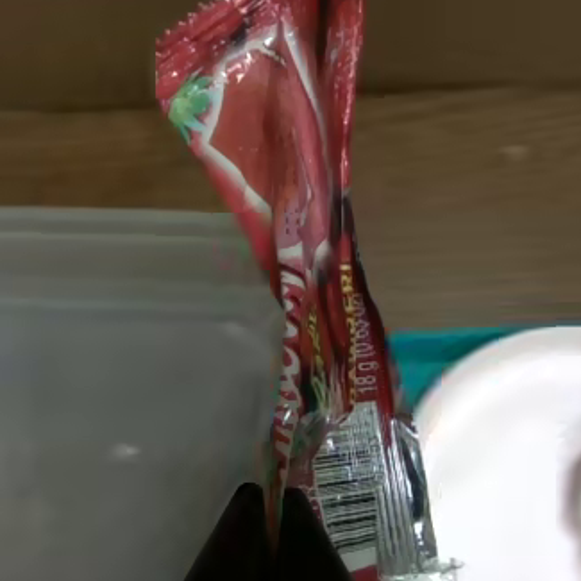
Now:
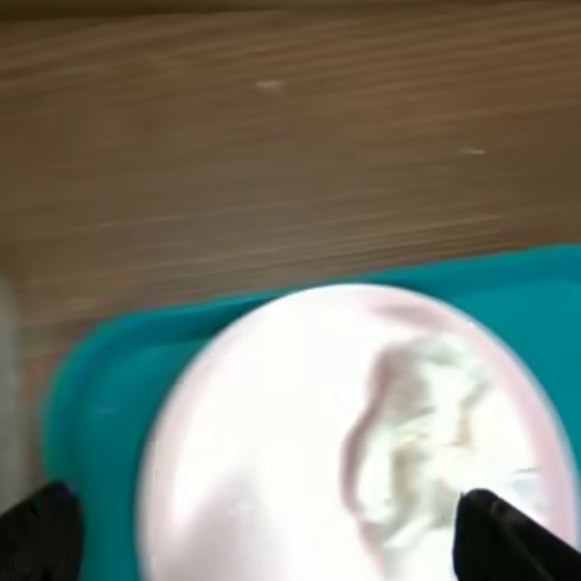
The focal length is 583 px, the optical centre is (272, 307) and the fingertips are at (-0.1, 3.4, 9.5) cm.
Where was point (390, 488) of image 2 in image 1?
out of view
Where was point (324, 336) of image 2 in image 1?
[557, 370]
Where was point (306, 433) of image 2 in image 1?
[535, 454]
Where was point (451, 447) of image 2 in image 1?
out of view
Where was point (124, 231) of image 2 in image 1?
[380, 268]
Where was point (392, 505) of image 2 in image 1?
out of view
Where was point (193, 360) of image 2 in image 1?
[438, 380]
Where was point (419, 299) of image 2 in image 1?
out of view
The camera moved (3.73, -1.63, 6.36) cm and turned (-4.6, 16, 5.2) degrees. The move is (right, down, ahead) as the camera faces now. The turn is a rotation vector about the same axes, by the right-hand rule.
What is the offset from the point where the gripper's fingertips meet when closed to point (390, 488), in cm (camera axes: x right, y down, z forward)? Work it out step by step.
Same point in image 1: out of view, so can't triangulate
Depth ≈ 26.2 cm
Right of the camera = (x − centre x) × depth / focal length = (390 − 272) × 26.2 / 583 = 5.3 cm
Down from the camera = (y − centre y) × depth / focal length = (488 − 307) × 26.2 / 583 = 8.1 cm
From the fingertips = (right, down, depth) − fingertips = (5.3, 8.1, 26.2) − (-0.1, 3.4, 9.5) = (5.4, 4.7, 16.7) cm
Would closing now pinch that exact spot? no
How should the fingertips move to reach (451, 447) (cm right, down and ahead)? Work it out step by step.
Same point in image 1: out of view, so can't triangulate
Depth ≈ 26.4 cm
Right of the camera = (x − centre x) × depth / focal length = (451 − 272) × 26.4 / 583 = 8.1 cm
Down from the camera = (y − centre y) × depth / focal length = (447 − 307) × 26.4 / 583 = 6.3 cm
From the fingertips = (right, down, depth) − fingertips = (8.1, 6.3, 26.4) − (-0.1, 3.4, 9.5) = (8.2, 2.9, 16.9) cm
Would closing now pinch that exact spot? no
